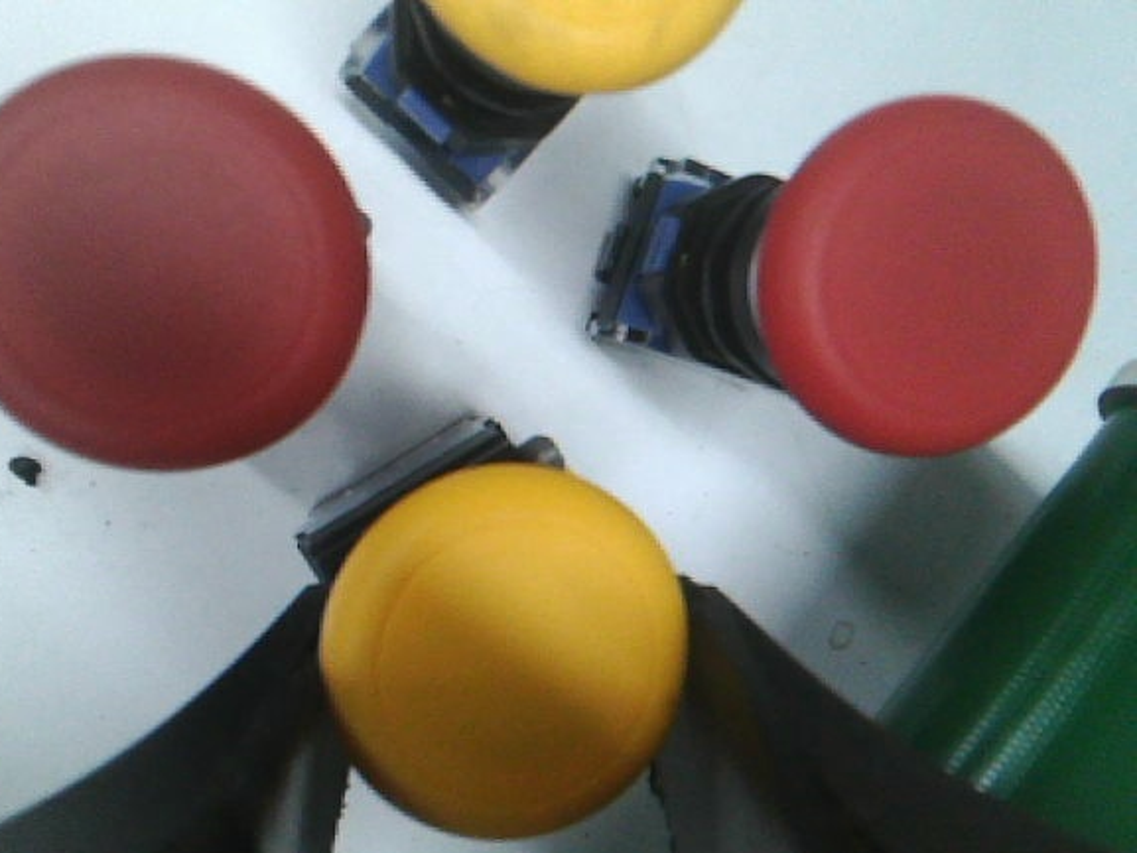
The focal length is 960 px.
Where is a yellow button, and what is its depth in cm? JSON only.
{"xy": [501, 647], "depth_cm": 9.8}
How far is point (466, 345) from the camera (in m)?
0.172
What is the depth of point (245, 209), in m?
0.090
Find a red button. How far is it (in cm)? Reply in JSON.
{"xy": [148, 261], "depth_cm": 8.9}
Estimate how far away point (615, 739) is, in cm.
10.0
